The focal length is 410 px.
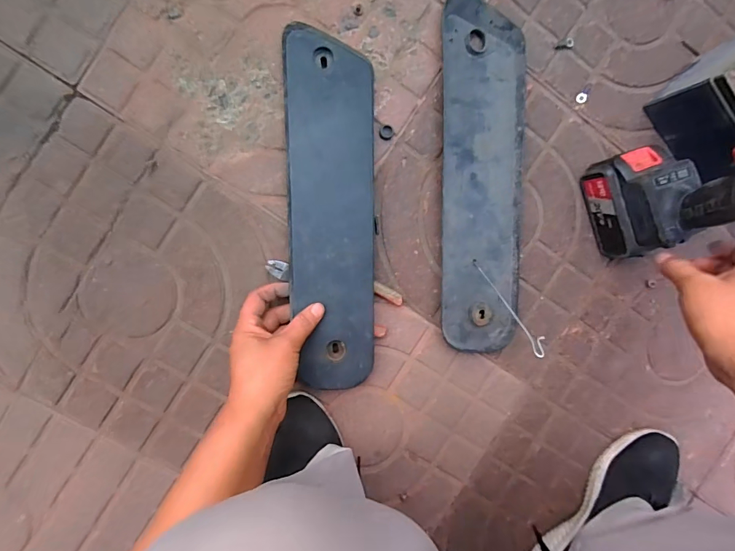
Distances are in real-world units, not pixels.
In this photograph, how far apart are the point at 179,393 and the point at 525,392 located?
40.6 cm

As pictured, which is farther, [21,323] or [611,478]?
[611,478]

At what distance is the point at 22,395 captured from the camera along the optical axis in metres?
0.424

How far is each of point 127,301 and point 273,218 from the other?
0.580 ft

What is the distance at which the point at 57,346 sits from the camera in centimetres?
42.2

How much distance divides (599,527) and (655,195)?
370mm

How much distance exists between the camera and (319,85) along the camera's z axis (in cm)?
41.6

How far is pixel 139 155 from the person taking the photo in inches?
16.50

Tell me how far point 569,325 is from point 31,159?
62.3 centimetres

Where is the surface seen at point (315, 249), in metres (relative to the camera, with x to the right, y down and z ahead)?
(-0.054, -0.027, 0.422)

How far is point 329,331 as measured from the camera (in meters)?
0.422

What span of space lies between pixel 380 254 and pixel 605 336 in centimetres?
30.2

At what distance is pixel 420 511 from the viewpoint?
1.599 ft

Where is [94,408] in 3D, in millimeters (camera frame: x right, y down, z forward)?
(-288, 140, 429)

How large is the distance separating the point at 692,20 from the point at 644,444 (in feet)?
1.700

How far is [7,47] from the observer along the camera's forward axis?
0.401 meters

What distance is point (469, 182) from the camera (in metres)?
0.460

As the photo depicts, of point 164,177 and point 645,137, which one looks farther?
point 645,137

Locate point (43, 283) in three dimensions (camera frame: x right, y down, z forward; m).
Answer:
(-0.333, 0.009, 0.417)

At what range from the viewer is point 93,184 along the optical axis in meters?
0.417

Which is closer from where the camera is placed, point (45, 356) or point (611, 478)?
point (45, 356)
